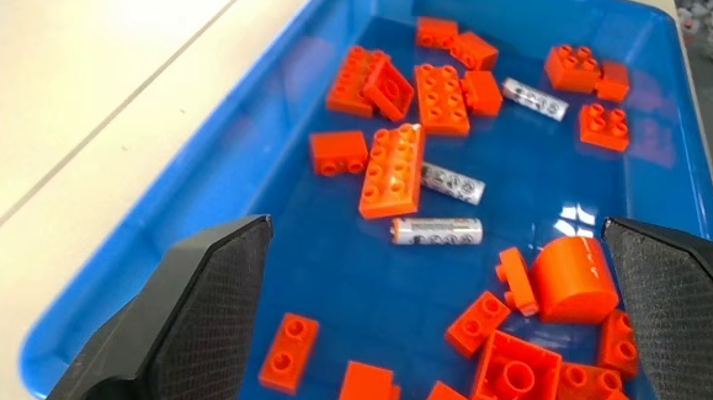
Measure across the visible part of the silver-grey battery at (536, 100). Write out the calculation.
Physical size ≈ 4.6 cm
Edges: (502, 86), (565, 113)
Size in the image = √((565 − 502)² + (113 − 86)²) = 69 px
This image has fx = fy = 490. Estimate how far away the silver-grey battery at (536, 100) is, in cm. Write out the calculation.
Depth = focal length × physical size ÷ size in the image = 490 × 4.6 ÷ 69 = 32.7 cm
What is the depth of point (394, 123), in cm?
30.8
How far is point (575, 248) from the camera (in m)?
0.227
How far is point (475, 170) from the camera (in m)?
0.293
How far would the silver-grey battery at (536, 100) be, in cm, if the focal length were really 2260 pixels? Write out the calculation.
Depth = focal length × physical size ÷ size in the image = 2260 × 4.6 ÷ 69 = 150.7 cm
